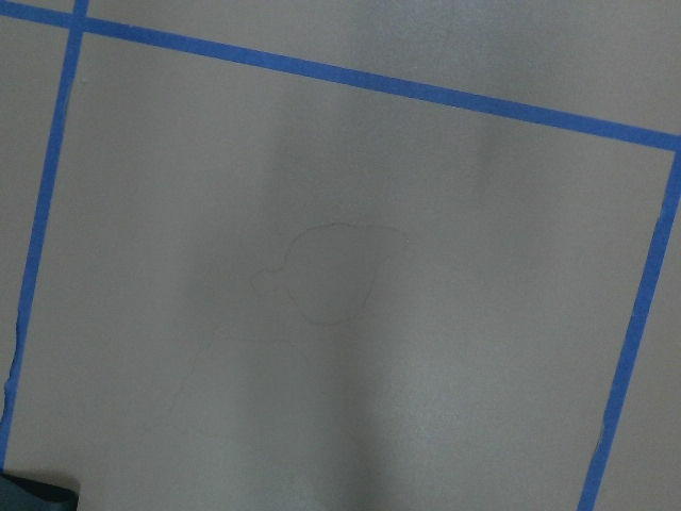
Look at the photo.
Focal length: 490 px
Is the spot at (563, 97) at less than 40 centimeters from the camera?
yes
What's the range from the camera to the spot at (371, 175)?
32.2 centimeters
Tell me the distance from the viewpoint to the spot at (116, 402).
34.5 centimeters
